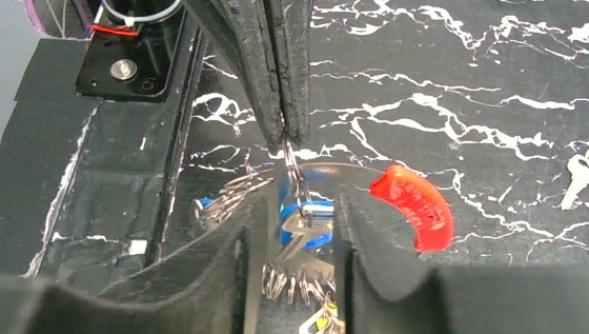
Operator: What's the z-distance of pixel 101,320 from the camera, in millimetres?
Robot: ~44 millimetres
Operator: distance from camera to pixel 138,111, in millimetres?
Robot: ~355 millimetres
Operator: What's the distance to pixel 218,169 from the camera position, in millimetres?
Robot: ~332 millimetres
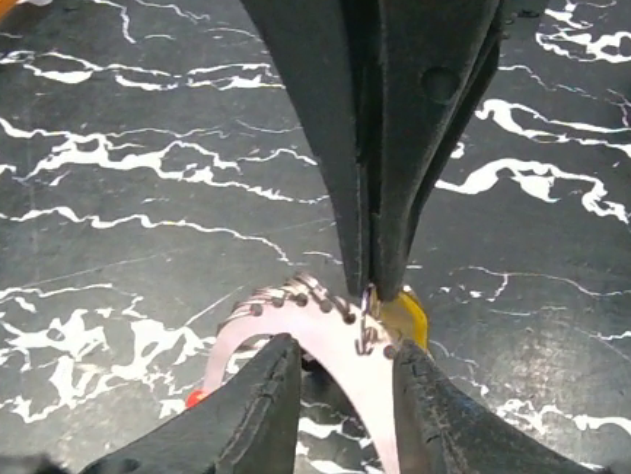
Operator: What's the z-distance of pixel 57,0 from the camera, in millimetres?
Robot: ~400 millimetres
Operator: distance from camera to pixel 201,98, in millimetres?
Robot: ~351 millimetres
Operator: What's the distance to pixel 153,16 from the camera position, in millimetres?
Robot: ~389 millimetres
